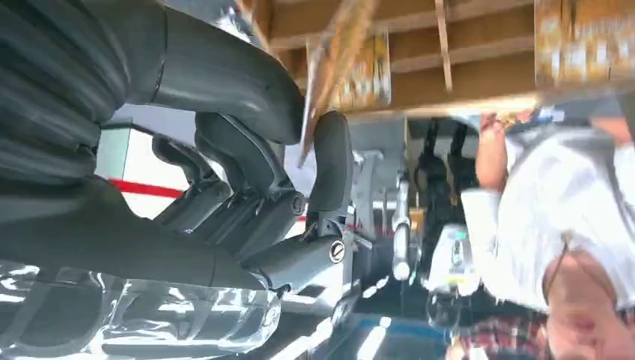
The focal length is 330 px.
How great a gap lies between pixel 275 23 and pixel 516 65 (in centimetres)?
14.3

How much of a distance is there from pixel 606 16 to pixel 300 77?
16.1cm

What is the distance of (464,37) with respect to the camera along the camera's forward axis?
0.575 feet

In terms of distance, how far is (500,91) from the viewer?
18.7cm

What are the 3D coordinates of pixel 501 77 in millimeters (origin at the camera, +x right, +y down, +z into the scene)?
(107, -61, 188)

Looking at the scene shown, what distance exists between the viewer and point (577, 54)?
155mm

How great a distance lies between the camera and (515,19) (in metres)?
0.17

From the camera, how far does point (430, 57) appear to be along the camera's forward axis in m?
0.18

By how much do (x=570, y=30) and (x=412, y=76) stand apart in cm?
8.1

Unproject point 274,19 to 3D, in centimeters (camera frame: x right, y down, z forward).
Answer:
(-2.6, -9.7, 19.2)

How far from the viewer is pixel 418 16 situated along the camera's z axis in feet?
0.54

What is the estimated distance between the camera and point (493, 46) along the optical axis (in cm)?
17.0

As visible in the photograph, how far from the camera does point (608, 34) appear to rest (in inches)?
5.91

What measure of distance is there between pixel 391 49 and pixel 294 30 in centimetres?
5.8

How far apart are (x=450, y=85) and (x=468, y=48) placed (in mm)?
27

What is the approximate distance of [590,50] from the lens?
15.3cm

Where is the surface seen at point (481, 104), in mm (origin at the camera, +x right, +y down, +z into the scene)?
(98, -47, 193)
